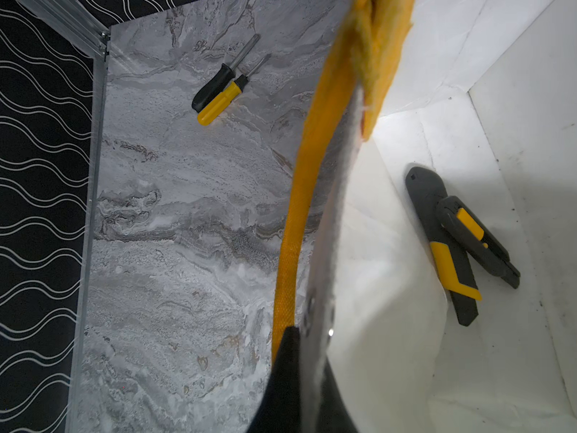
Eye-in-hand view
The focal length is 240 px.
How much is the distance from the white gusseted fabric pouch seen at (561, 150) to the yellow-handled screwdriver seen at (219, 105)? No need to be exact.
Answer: It's about 0.38m.
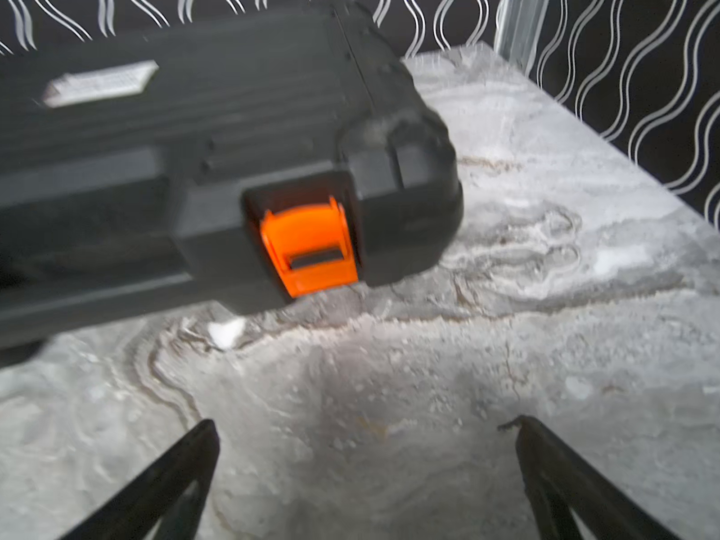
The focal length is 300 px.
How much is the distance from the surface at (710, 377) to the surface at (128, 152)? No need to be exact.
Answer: It's about 0.28m.
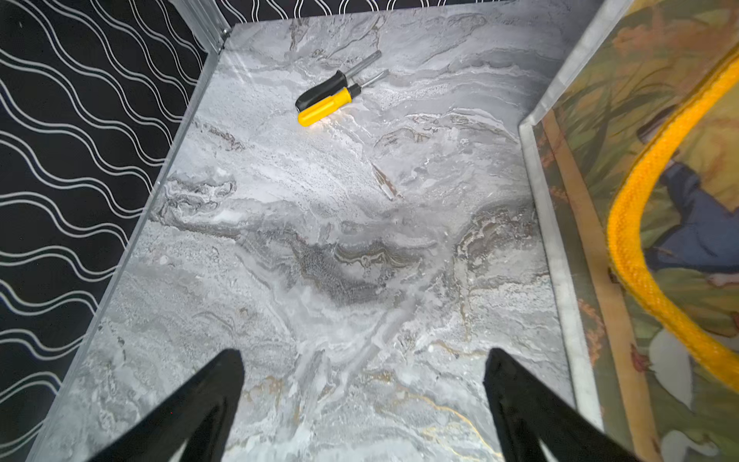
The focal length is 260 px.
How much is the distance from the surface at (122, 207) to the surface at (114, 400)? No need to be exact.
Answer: It's about 0.21m.
